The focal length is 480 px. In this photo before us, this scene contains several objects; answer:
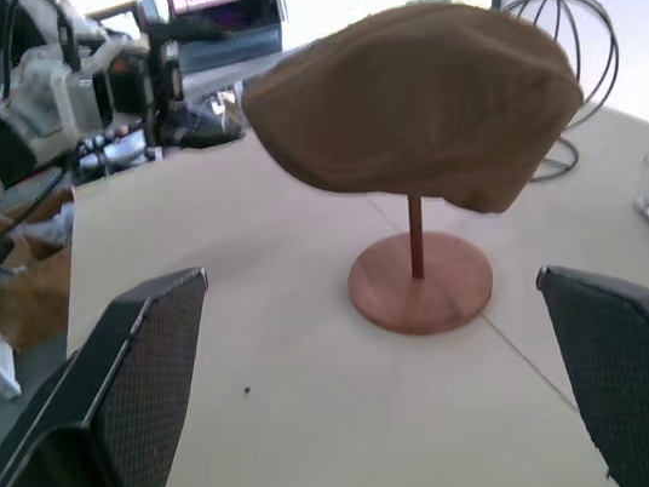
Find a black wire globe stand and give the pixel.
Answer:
(581, 52)

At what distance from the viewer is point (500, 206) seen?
33.5 centimetres

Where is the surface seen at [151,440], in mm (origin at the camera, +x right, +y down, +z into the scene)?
(-26, 30, 70)

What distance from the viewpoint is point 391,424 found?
36.3 centimetres

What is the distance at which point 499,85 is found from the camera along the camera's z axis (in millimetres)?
301

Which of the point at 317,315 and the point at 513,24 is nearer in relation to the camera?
the point at 513,24

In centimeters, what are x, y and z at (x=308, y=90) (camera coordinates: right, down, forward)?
(-1.1, -10.4, 32.8)

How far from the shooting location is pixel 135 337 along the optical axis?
2.64 inches

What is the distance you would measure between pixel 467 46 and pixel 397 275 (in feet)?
0.777

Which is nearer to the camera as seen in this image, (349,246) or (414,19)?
(414,19)

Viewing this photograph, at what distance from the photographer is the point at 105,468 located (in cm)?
5.9

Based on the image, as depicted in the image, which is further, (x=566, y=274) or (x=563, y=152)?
(x=563, y=152)

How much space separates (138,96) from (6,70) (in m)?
0.118

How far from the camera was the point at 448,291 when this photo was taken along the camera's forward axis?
454 mm

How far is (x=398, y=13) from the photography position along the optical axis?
32.4cm

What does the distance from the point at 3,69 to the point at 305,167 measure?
0.263 meters

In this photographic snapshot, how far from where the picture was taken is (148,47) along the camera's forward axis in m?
0.373

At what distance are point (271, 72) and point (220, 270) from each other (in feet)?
0.860
